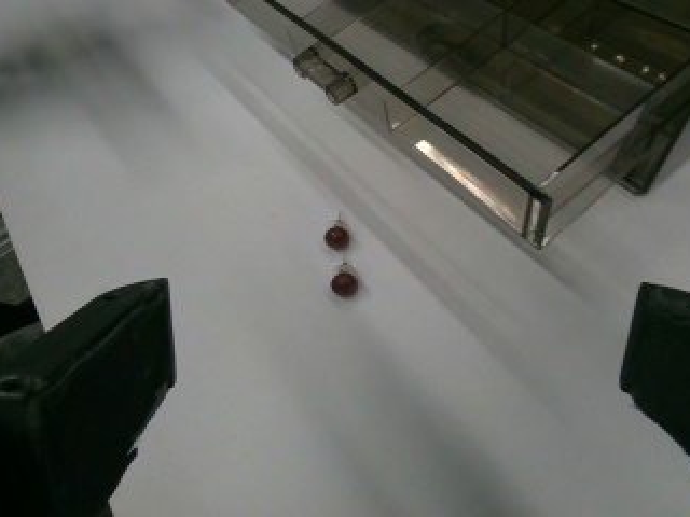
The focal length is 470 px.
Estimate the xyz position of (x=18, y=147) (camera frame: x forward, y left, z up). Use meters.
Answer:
(0.298, 0.208, 0.071)

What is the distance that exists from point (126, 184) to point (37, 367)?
0.227m

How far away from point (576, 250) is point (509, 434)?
80 millimetres

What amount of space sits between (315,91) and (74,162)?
150mm

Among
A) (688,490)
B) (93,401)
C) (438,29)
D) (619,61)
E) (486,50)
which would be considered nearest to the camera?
(93,401)

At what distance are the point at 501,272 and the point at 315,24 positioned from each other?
209 millimetres

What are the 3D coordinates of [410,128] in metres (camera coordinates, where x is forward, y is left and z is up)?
(0.178, -0.025, 0.050)

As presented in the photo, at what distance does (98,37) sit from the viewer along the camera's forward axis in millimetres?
346

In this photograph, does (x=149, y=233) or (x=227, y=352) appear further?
(x=149, y=233)

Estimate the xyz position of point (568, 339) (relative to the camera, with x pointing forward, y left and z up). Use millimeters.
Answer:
(174, -83, -30)

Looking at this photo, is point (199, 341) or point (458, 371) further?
point (199, 341)

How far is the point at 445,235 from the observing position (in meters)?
0.206

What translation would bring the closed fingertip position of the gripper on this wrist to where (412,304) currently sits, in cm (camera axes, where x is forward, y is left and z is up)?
(8.1, -1.8, -1.3)

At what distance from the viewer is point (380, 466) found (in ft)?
0.543

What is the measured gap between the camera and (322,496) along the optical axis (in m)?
0.164

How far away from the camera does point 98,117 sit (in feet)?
0.977

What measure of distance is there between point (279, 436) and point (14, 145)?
263 mm

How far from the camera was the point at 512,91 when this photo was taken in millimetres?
223

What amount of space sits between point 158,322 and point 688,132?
19.1cm

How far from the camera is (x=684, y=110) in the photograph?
157 mm

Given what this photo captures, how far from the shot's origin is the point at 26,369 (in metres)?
0.058

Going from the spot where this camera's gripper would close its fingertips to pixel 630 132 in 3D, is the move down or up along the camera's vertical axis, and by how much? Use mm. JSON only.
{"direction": "up", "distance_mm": 49}

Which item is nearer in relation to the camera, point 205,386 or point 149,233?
point 205,386

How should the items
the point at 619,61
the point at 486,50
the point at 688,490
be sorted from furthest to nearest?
the point at 486,50, the point at 619,61, the point at 688,490

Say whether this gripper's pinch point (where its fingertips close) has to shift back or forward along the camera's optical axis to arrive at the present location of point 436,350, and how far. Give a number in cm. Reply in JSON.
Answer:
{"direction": "forward", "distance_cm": 7.0}

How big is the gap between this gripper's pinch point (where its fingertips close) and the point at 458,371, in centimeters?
8.1

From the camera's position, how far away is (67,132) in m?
0.296
